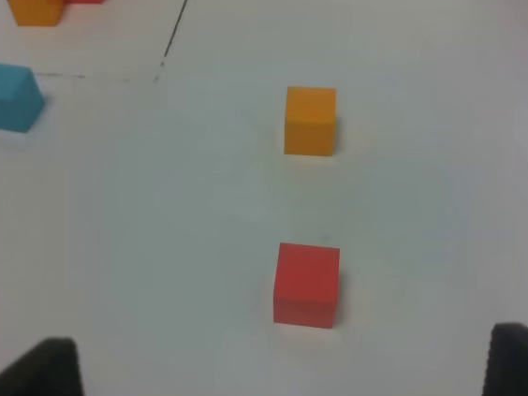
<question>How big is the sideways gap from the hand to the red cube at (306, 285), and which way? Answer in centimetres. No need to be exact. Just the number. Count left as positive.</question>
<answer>-3</answer>
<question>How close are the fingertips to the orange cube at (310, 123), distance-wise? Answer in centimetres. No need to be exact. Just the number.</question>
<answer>31</answer>
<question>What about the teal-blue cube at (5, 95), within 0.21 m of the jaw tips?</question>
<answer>no</answer>
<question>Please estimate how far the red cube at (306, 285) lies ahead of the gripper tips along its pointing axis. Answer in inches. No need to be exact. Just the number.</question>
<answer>8</answer>
